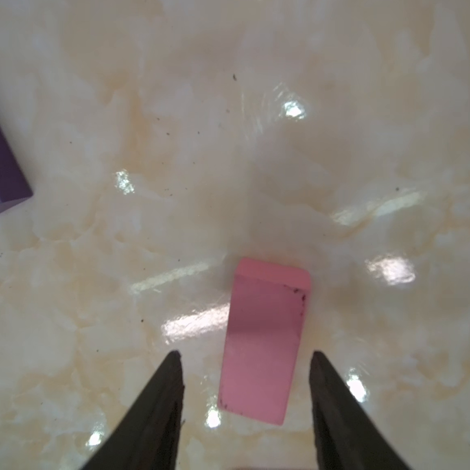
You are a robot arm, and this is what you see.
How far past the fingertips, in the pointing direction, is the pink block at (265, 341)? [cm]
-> 1.2 cm
